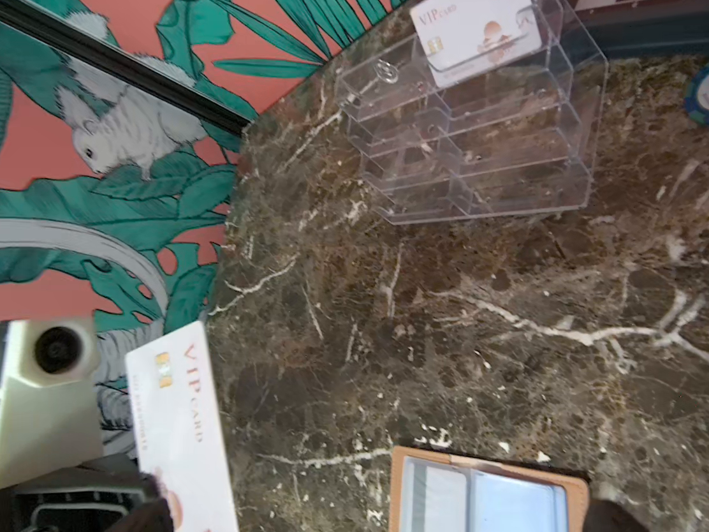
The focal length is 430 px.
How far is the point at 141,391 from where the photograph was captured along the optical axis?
167 millimetres

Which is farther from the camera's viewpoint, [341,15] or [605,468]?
[341,15]

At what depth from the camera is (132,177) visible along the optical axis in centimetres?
77.2

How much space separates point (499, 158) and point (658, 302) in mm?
141

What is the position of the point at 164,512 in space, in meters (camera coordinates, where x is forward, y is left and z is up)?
(0.092, 0.040, -0.049)

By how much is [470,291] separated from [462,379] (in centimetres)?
6.7

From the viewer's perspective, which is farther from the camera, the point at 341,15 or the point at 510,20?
the point at 341,15

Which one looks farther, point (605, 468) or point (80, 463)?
point (605, 468)

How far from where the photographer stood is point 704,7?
0.23 meters

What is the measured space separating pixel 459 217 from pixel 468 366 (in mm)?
121

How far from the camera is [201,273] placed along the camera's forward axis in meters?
0.83

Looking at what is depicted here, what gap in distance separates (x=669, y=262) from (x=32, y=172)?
81.5 cm

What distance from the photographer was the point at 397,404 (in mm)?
381

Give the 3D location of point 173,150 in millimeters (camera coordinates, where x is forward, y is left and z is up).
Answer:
(822, 336, 200)

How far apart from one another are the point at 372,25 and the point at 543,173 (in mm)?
407

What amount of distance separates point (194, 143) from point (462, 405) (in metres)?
0.73

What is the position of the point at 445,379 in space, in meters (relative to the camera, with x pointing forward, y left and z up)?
(0.347, -0.075, -0.088)

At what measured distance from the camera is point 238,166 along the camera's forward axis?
32.92 inches

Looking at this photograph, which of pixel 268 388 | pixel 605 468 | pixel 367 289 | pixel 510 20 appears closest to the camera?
pixel 605 468

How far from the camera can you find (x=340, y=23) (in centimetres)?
62.3

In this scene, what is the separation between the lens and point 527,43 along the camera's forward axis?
0.27 m

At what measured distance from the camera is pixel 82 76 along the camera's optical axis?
74.4cm

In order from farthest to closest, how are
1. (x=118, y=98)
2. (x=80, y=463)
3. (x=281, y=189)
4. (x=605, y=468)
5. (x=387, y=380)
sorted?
(x=118, y=98)
(x=281, y=189)
(x=387, y=380)
(x=605, y=468)
(x=80, y=463)
